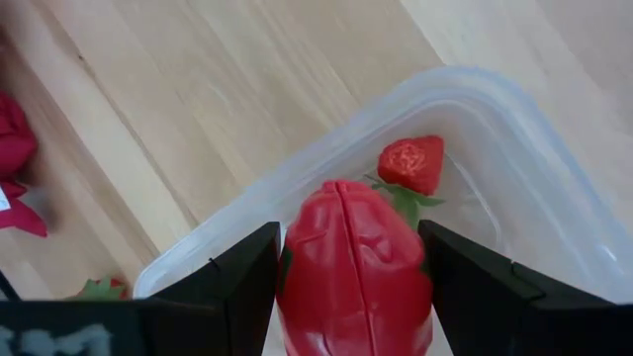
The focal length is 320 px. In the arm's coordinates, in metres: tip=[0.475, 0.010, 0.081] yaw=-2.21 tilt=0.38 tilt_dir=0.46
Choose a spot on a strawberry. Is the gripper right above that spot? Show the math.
Strawberry: pixel (411, 157)
Going straight down, the gripper lands at: (348, 233)
Gap right in the image ~ 0.016 m
Gap up in the image ~ 0.021 m
Image right, in the arm's axes = (cos(yaw), sin(yaw)) = (cos(-2.21), sin(-2.21)) = (-0.597, -0.803)
Image up, in the arm's axes = (-sin(yaw), cos(yaw)) = (0.803, -0.597)
Move = gap right * image right + gap up * image up = 0.016 * (-0.597, -0.803) + 0.021 * (0.803, -0.597) = (0.007, -0.025) m
Goal = tip + move = (0.475, 0.010) + (0.007, -0.025) = (0.482, -0.015) m
Distance to move = sqrt(0.007**2 + (-0.025)**2) = 0.026 m
Lined up (within 0.02 m)? 0.026 >= 0.02, so no
